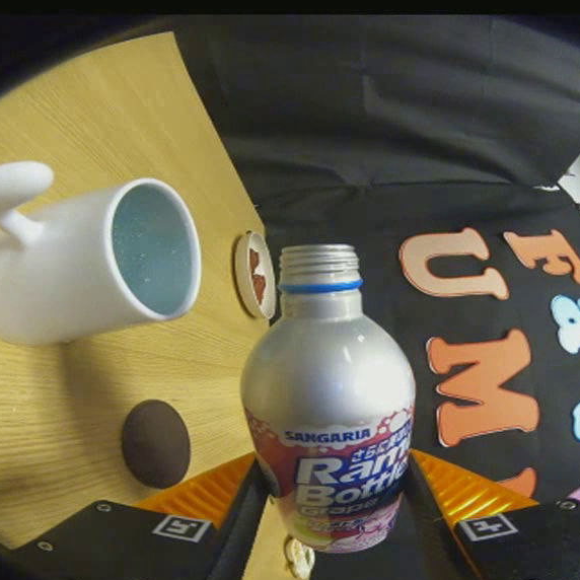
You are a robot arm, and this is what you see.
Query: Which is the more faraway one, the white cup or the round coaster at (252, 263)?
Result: The round coaster.
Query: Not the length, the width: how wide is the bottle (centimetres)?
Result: Approximately 5.9 cm.
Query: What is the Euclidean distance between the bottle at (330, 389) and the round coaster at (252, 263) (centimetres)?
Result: Approximately 52.6 cm.
